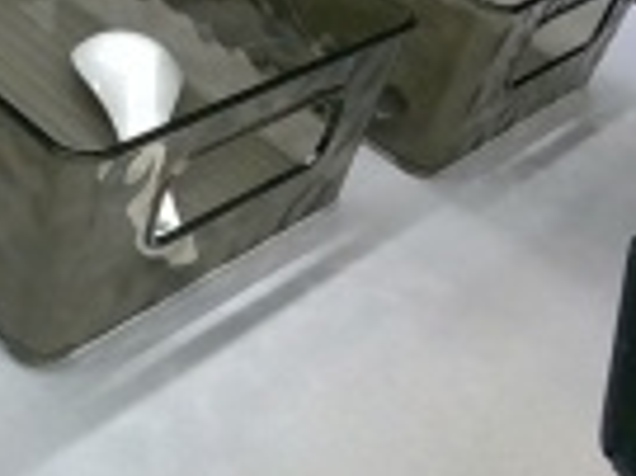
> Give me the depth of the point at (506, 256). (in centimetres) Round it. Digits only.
39
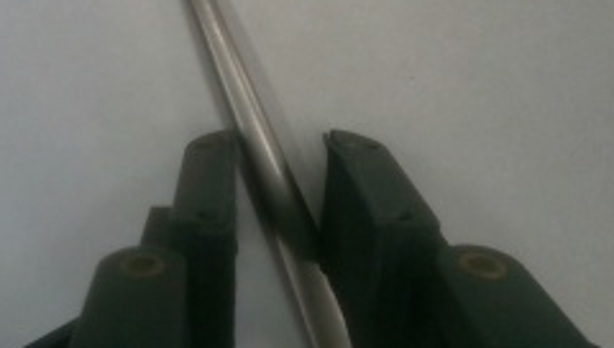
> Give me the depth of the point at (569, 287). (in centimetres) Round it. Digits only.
12
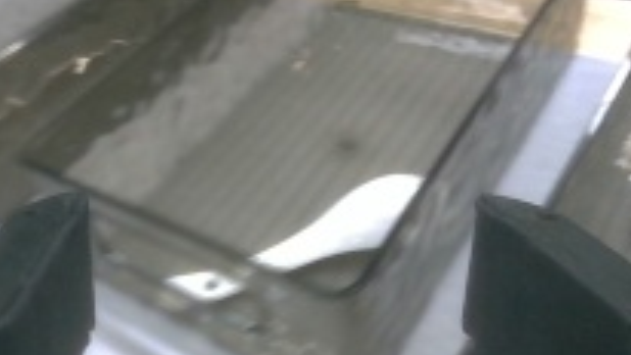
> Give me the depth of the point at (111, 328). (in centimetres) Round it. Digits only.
28
